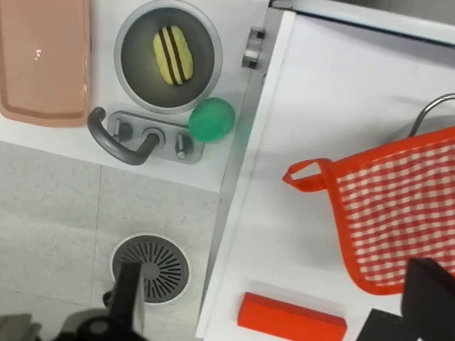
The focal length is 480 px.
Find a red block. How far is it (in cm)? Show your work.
Pixel: (291, 321)
Edges: (240, 307), (343, 336)
Apparent size = √((343 - 240)² + (336 - 307)²) = 107 px
Physical size ≈ 9.4 cm
Distance from the camera = focal length · physical size / apparent size = 480 · 9.4 / 107 = 42.2 cm
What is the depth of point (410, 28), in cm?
29.0
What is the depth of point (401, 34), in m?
0.325
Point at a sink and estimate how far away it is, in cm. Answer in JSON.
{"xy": [138, 73], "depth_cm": 74.0}
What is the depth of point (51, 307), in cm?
155.9
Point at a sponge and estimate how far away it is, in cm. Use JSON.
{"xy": [173, 55], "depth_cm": 71.6}
